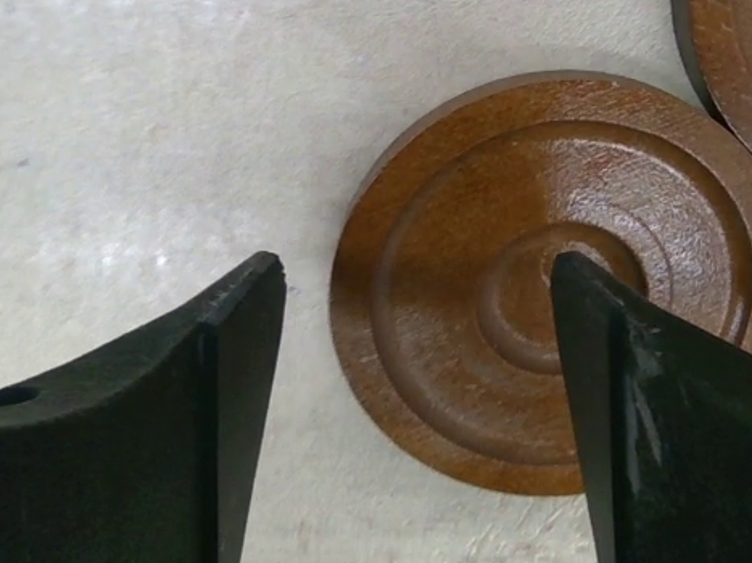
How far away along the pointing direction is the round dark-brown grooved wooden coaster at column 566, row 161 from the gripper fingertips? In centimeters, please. 2.1
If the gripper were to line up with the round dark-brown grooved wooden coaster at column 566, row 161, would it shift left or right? right
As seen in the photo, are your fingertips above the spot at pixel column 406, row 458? yes
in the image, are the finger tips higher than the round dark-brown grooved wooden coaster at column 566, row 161 no
